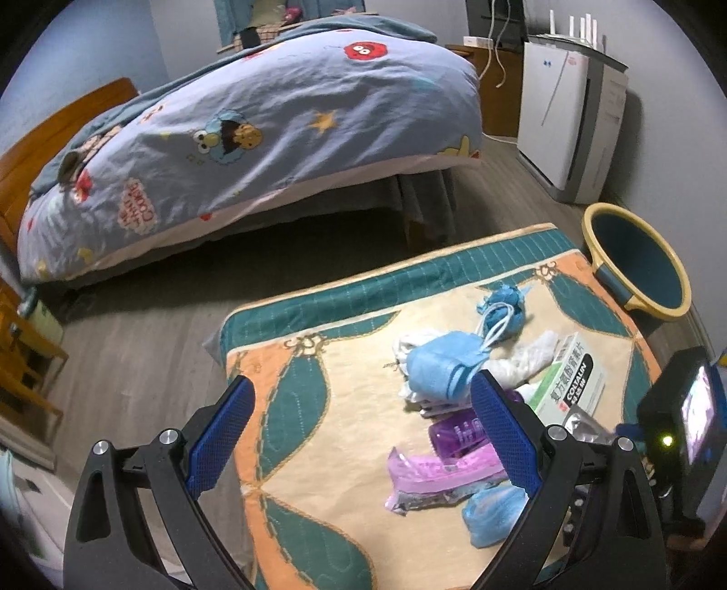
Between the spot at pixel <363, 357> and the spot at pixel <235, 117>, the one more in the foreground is the spot at pixel <363, 357>.
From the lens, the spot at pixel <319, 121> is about 0.410 m away.
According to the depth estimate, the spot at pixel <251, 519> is 0.189 m from the camera.
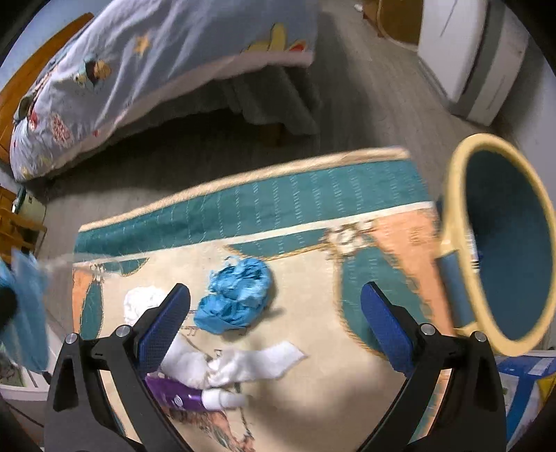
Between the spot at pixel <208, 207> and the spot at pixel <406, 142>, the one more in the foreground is the spot at pixel <208, 207>.
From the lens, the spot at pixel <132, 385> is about 0.039 m away.
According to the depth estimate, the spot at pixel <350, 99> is 0.537 m from the camera.
